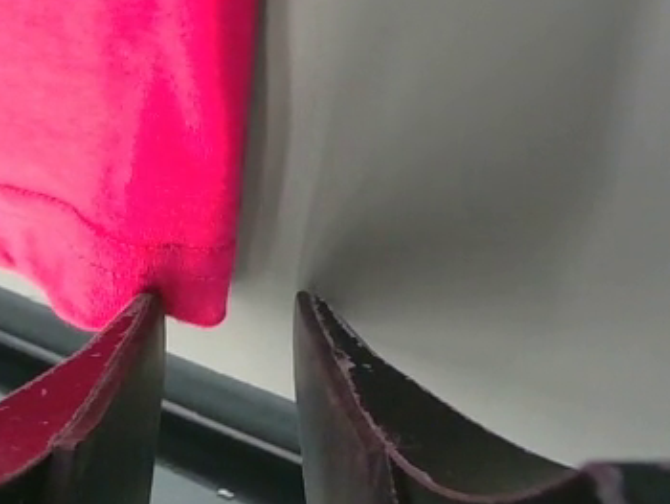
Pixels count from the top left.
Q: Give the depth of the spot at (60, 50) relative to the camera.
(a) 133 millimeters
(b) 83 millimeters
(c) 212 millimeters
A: a
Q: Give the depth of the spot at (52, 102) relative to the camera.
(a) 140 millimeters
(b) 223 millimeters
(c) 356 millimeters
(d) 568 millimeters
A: a
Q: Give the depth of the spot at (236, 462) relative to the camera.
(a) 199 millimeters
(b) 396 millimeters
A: a
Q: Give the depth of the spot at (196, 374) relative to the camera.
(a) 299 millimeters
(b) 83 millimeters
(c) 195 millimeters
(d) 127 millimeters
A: c
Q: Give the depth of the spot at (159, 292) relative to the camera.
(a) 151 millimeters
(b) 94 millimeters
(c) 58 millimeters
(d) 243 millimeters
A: a
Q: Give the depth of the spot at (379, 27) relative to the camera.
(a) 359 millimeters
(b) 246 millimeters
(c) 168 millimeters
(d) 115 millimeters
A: d
